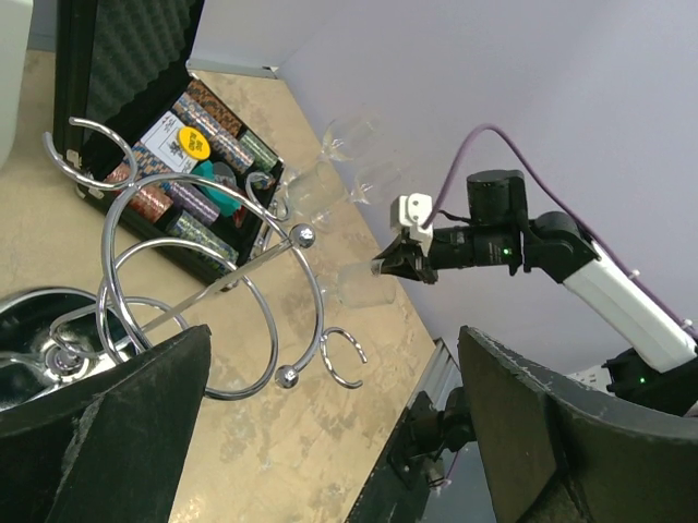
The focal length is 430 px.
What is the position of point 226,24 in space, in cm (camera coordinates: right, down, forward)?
(-22.0, -40.8, 71.4)

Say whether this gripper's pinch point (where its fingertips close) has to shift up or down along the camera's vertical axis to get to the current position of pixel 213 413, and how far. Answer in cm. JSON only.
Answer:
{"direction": "down", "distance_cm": 14.5}

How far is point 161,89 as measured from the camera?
1.872 ft

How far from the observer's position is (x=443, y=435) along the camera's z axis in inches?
27.81

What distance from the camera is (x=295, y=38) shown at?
0.89m

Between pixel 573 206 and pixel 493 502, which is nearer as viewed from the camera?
pixel 493 502

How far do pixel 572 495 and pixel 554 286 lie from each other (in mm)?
876

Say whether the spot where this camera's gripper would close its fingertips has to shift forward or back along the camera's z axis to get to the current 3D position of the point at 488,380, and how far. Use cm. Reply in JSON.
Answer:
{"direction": "back", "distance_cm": 3.3}

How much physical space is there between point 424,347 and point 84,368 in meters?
0.71

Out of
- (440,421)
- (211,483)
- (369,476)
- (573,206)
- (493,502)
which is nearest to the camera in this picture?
(493,502)

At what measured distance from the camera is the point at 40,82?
48.1 cm

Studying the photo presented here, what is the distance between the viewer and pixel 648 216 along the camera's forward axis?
0.76 meters

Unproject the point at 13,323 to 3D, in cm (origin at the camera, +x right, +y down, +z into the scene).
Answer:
(-28.4, 4.8, 34.9)

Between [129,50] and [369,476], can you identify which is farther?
[369,476]

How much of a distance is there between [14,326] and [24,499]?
36.9 centimetres

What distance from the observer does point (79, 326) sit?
386 mm

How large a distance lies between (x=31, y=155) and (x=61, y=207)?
0.06 m

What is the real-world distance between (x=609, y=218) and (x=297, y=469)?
0.69 m

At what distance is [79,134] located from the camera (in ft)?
1.32

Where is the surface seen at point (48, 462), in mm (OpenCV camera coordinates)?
(-50, 32, 68)

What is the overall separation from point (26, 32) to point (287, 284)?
17.40 inches

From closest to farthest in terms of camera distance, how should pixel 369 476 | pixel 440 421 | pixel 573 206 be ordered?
pixel 369 476 < pixel 440 421 < pixel 573 206

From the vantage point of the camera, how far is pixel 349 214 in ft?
3.04

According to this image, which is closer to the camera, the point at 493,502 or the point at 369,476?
the point at 493,502

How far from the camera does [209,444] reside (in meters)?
0.46

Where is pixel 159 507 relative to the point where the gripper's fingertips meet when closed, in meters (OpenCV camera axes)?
(-0.042, 0.038, -0.041)

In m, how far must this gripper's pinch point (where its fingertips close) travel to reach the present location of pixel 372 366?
0.64
